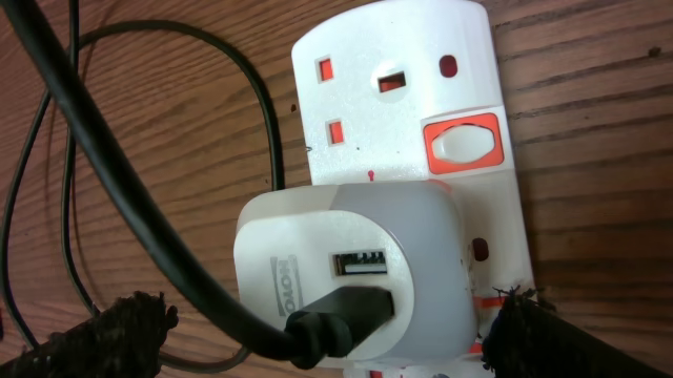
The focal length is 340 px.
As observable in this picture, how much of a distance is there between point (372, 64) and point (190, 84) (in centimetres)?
11.8

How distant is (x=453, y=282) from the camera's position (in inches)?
2.88

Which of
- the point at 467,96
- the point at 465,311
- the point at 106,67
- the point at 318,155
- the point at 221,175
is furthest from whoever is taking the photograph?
the point at 106,67

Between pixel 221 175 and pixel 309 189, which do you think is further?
pixel 221 175

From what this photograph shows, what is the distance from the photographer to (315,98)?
0.119m

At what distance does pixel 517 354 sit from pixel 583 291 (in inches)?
1.66

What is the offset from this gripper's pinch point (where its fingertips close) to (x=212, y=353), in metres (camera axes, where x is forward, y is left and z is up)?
(0.094, 0.067, -0.058)

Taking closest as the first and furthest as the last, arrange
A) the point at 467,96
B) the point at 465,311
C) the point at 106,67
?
1. the point at 465,311
2. the point at 467,96
3. the point at 106,67

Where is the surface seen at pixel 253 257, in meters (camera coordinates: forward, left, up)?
(0.094, 0.022, -0.019)

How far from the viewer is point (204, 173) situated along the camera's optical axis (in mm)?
183

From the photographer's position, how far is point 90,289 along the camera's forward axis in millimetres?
242

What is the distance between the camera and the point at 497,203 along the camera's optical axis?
0.325 feet

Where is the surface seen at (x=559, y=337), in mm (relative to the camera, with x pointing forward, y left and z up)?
(70, -47, -31)

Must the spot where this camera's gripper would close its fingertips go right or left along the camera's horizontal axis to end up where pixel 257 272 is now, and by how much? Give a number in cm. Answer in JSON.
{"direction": "left", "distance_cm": 2.1}

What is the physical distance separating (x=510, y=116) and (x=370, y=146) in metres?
0.050

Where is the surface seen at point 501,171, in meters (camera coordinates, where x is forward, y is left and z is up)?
(0.099, -0.049, 0.005)

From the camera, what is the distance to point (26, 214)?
280mm

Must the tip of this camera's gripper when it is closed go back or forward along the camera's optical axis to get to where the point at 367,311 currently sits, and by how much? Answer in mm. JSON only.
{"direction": "back", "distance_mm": 27}

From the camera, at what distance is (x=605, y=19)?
10.2 centimetres

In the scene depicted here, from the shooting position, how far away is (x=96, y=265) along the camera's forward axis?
237 millimetres

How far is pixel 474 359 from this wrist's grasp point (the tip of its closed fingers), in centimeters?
4.6

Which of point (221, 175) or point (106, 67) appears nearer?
point (221, 175)

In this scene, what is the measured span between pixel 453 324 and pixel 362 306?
2.2cm

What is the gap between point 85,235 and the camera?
241 mm

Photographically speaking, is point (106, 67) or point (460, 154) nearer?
point (460, 154)

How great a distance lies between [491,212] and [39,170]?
0.325 meters

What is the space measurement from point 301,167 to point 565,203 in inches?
3.98
